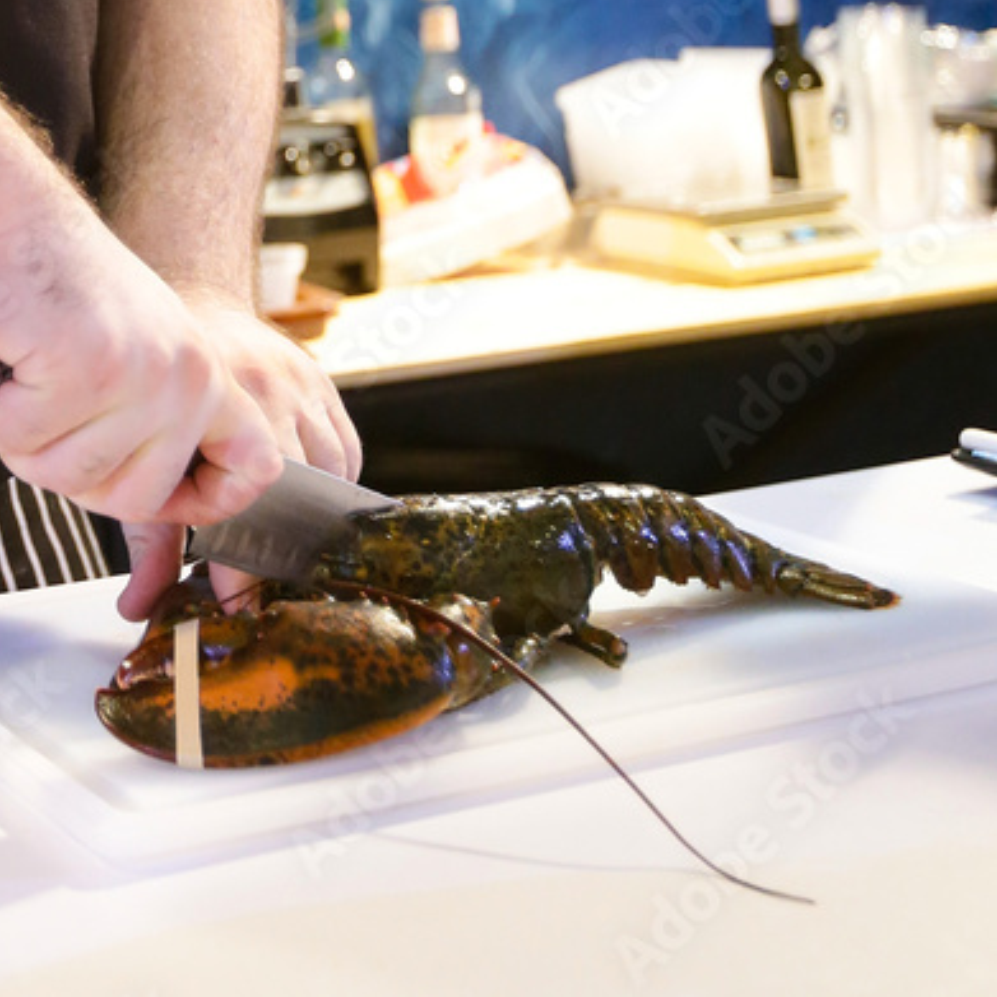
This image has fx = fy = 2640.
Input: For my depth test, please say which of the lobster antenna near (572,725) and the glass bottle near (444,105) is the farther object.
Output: It would be the glass bottle.
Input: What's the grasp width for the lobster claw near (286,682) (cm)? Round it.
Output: Approximately 6 cm.
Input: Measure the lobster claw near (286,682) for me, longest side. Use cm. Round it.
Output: Probably 16 cm.
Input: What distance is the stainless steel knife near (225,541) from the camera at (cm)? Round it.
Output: About 117 cm from the camera.
